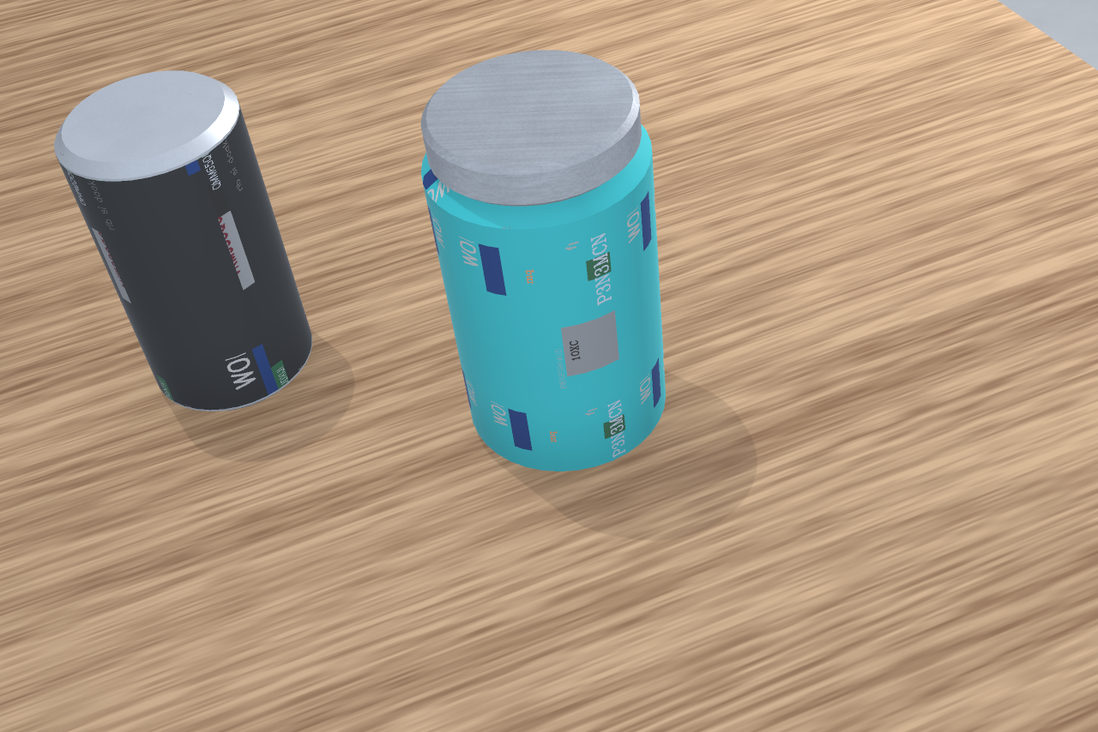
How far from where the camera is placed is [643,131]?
1.372ft

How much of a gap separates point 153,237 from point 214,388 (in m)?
0.076

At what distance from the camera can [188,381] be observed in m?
0.501

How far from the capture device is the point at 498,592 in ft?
1.439

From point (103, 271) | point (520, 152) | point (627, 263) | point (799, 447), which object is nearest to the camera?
point (520, 152)

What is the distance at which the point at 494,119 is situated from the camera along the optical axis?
0.398 m

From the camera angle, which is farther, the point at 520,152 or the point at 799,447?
the point at 799,447

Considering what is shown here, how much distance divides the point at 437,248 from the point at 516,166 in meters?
0.058

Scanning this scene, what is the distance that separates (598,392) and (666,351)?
8.1 centimetres

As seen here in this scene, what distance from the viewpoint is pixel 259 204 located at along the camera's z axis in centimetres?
47.4

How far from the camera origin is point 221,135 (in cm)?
44.4

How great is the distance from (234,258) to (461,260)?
0.345 feet

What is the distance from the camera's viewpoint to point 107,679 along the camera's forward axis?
430 mm

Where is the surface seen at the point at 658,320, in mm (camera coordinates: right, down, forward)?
(39, -16, 452)

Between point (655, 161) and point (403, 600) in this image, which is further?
point (655, 161)

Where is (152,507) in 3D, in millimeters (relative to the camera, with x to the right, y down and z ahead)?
(-150, 53, 483)

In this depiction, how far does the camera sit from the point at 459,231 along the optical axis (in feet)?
1.317

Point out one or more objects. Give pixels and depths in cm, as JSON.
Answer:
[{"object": "jar", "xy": [549, 255], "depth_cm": 39.7}]
